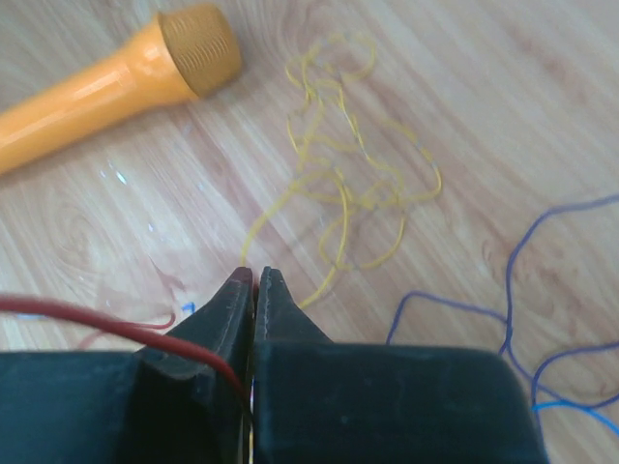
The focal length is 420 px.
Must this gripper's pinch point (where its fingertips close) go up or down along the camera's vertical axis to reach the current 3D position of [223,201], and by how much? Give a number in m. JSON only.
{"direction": "up", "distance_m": 0.035}

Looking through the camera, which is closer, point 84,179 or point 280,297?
point 280,297

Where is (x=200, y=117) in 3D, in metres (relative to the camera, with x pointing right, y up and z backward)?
(-0.067, 0.070, -0.249)

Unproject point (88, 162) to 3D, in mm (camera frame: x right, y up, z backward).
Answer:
(-143, 45, -254)

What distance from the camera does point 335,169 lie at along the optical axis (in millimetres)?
238

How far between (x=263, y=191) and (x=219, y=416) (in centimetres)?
17.9

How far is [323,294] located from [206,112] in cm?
13.0

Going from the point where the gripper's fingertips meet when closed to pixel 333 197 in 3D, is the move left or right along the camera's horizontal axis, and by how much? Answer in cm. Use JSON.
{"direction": "right", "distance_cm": 3.4}

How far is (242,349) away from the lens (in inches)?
3.85

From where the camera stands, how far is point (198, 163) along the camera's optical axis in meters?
0.246

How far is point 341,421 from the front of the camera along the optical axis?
0.031 meters

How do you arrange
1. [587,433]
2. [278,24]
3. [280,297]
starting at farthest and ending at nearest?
[278,24]
[587,433]
[280,297]

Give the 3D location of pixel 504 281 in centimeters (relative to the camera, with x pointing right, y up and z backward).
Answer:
(10.0, -2.6, -22.4)

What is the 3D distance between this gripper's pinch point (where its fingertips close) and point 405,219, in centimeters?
11.3

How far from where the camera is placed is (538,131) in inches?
8.99

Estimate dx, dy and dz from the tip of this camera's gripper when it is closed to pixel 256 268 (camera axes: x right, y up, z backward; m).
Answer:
(-0.010, -0.004, -0.089)

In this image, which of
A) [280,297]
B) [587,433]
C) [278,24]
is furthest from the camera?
[278,24]

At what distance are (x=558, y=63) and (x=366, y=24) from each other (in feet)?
0.340

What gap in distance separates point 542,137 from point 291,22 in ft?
0.503

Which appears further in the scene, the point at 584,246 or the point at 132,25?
the point at 132,25

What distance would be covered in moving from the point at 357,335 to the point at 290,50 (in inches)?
6.67

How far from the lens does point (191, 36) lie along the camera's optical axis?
205 mm

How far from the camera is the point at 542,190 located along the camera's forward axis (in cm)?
22.6

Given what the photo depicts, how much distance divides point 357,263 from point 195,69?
0.135 metres

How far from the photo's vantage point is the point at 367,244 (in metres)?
0.233

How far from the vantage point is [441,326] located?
22.5 cm

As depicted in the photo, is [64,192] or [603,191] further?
[64,192]
